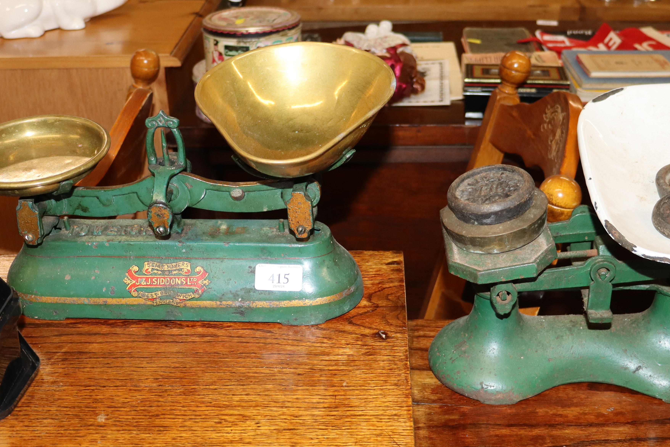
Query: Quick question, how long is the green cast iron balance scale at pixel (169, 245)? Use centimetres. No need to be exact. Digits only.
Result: 38
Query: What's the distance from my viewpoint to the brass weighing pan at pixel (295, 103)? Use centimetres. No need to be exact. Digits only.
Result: 104
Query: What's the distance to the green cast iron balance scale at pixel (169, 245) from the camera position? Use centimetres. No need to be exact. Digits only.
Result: 102
